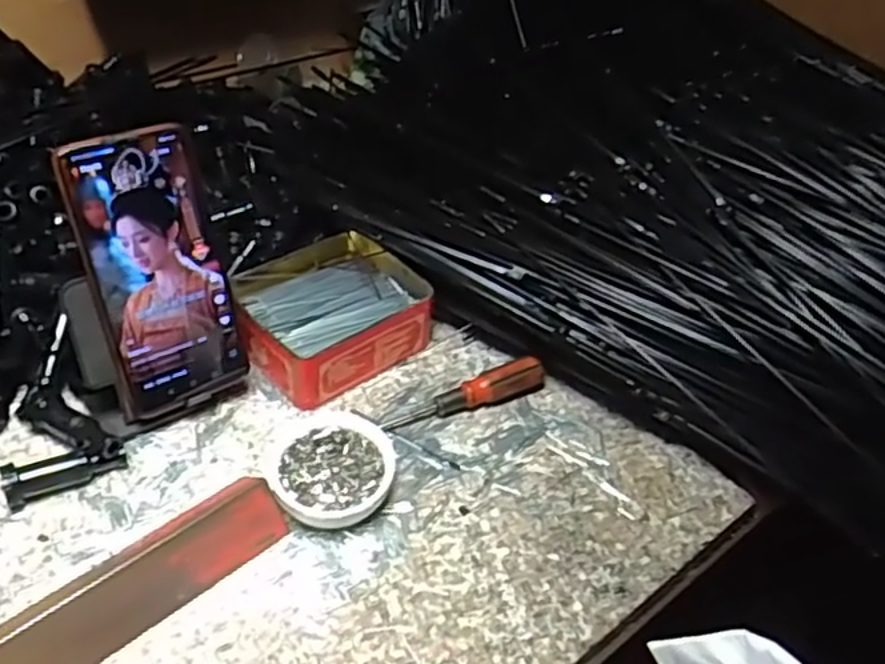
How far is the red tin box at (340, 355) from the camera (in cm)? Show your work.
Edge pixels: (251, 364), (423, 279)
Physical span across the view ≈ 13.8 cm
Span in pixels = √((423 - 251)² + (364 - 279)²) = 192 px
Focal length ≈ 800 px
Distance from the camera = focal length × physical span / span in pixels = 800 × 13.8 / 192 = 57.5 cm
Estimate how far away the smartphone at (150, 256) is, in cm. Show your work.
Edge pixels: (116, 133), (192, 408)
Physical span across the view ≈ 17.1 cm
Span in pixels = √((192 - 116)² + (408 - 133)²) = 285 px
Distance from the camera = focal length × physical span / span in pixels = 800 × 17.1 / 285 = 48.0 cm
